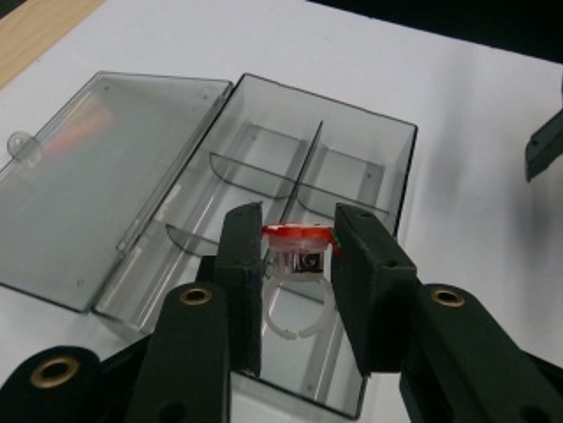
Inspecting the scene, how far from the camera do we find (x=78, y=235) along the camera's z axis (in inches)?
9.05

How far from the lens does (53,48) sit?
12.64 inches

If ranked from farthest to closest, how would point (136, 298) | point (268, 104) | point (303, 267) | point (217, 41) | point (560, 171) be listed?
point (217, 41)
point (560, 171)
point (268, 104)
point (136, 298)
point (303, 267)

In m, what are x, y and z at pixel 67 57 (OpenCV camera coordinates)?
(-0.184, -0.132, 0.318)

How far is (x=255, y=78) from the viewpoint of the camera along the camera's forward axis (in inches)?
10.23

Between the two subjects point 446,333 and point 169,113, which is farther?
point 169,113

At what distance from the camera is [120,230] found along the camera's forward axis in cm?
23.5

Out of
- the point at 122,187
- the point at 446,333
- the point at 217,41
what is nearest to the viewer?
the point at 446,333

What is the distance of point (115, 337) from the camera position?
201 millimetres

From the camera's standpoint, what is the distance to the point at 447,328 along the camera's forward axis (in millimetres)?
63

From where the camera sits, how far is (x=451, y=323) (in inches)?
2.52

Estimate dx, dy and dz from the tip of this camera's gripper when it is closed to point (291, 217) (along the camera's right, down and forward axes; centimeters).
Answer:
(0.2, -0.4, 13.8)

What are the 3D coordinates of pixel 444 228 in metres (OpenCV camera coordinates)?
(0.110, 0.011, 0.265)

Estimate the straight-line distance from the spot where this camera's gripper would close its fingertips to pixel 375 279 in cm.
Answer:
4.2

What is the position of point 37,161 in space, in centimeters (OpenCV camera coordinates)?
(-16.9, -3.5, 25.5)

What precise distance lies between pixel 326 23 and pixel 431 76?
116mm

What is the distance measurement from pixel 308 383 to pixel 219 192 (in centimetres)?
13.1

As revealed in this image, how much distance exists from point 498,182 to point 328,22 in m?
0.224

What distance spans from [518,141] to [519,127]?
0.018 m

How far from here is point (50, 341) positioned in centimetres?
19.6

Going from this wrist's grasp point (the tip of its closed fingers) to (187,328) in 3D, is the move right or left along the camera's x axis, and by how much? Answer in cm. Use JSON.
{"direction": "left", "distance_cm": 1.9}

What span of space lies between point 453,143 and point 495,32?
221 millimetres

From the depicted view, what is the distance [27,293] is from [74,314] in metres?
0.031

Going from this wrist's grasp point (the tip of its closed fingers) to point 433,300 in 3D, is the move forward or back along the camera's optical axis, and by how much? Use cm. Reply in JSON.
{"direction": "back", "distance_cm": 4.4}

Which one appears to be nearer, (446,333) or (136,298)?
(446,333)

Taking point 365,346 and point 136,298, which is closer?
point 365,346

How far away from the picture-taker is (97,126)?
10.93 inches
